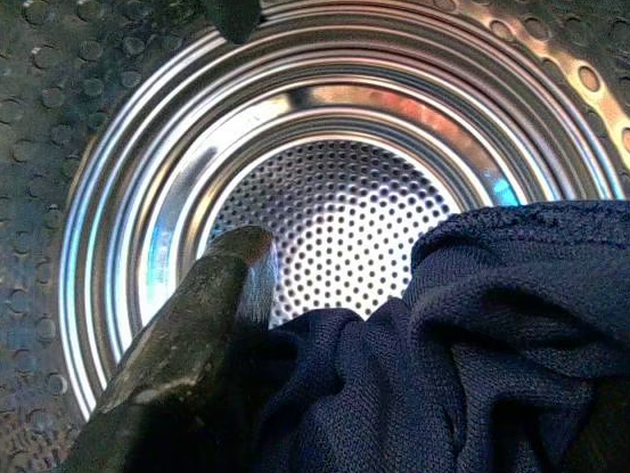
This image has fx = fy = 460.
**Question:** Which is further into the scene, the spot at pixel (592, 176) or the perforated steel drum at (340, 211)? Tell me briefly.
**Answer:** Farther: the perforated steel drum at (340, 211)

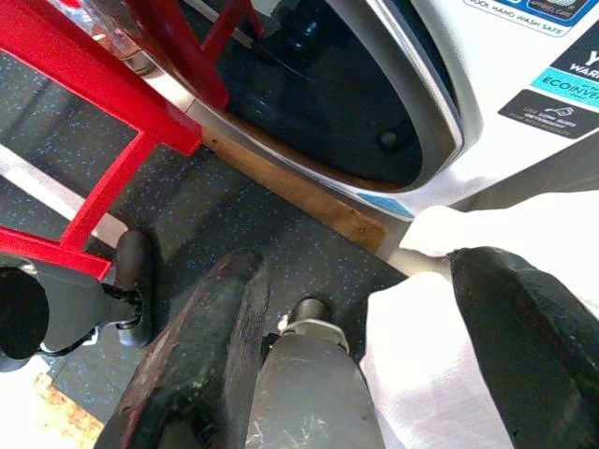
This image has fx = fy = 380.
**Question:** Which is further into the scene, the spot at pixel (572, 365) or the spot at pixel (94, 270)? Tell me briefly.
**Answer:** Farther: the spot at pixel (94, 270)

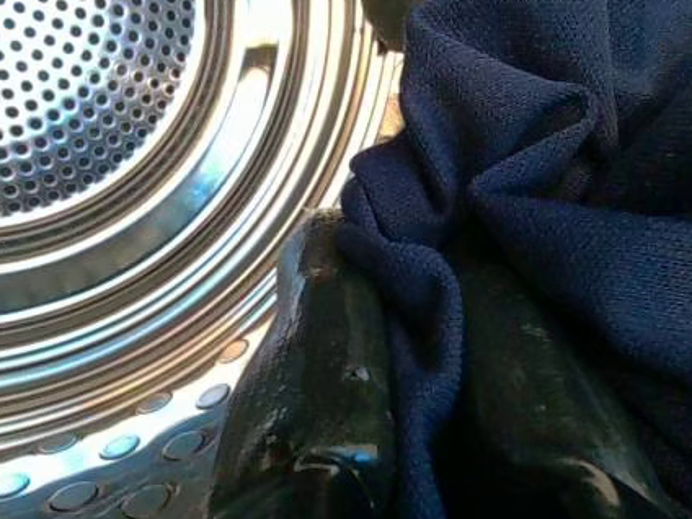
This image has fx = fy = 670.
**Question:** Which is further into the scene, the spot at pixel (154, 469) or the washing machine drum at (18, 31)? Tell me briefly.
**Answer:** Farther: the washing machine drum at (18, 31)

